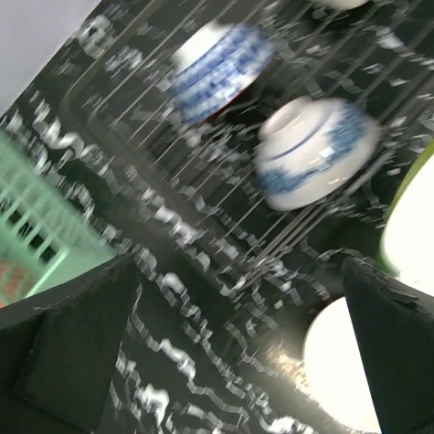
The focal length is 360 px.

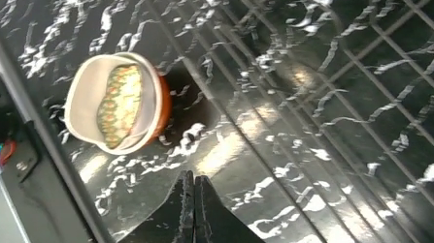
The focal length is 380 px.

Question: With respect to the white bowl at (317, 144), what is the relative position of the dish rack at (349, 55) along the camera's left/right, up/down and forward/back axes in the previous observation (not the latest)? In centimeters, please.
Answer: right: 6.3 cm, up: 12.8 cm and forward: 12.4 cm

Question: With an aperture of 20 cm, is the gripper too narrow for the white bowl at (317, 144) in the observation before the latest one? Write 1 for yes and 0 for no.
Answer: 0

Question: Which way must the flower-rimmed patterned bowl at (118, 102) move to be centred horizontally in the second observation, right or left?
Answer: right

